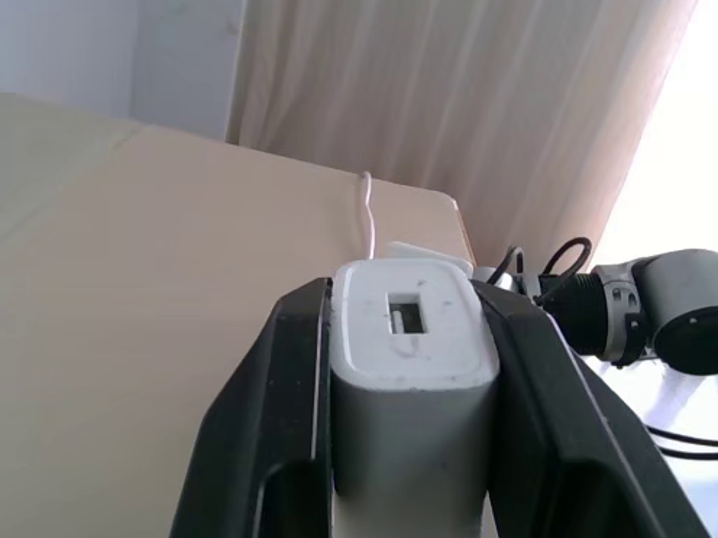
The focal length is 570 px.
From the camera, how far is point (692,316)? 0.343 m.
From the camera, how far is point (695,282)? 0.351 m.
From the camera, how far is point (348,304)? 0.081 m.
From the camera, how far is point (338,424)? 0.072 m.
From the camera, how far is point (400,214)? 0.651 m.
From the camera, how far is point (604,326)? 0.370 m.
